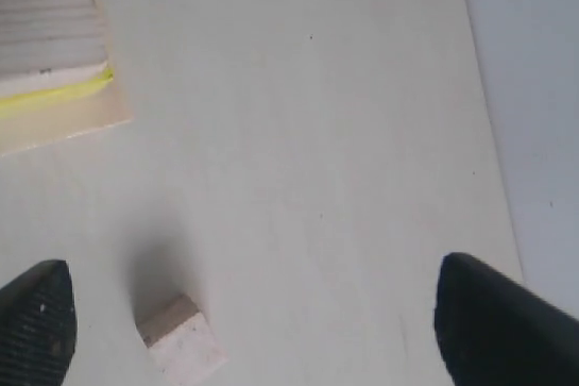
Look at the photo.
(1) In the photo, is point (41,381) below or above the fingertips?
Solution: Below.
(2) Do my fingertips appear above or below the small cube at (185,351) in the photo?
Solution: Above.
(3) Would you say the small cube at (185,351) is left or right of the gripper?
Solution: Left.
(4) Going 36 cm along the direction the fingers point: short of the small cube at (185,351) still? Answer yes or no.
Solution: No.
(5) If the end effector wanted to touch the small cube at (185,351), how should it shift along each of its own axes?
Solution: Left: 4.0 cm, down: 16.0 cm and forward: 16.5 cm.
